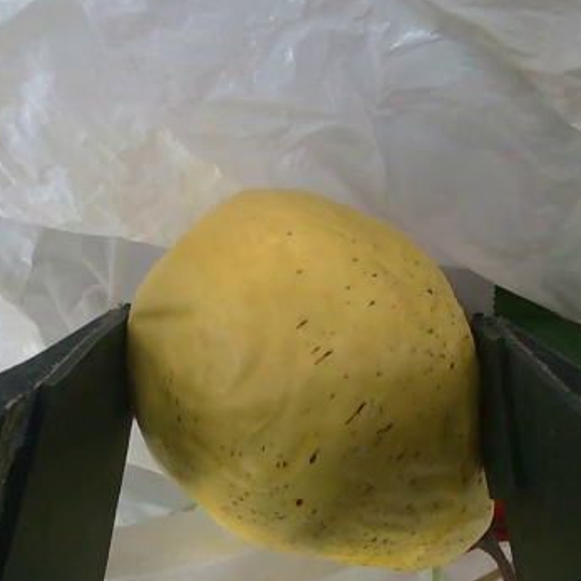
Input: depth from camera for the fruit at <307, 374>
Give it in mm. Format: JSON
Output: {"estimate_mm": 111}
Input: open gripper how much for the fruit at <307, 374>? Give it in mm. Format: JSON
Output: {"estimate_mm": 65}
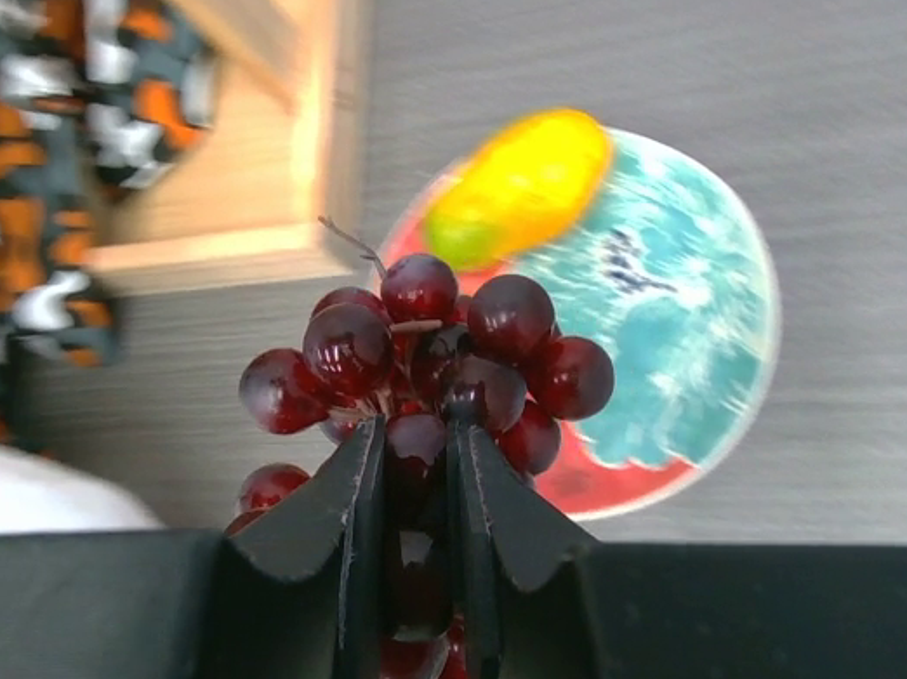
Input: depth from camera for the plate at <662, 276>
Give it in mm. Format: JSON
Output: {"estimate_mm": 365}
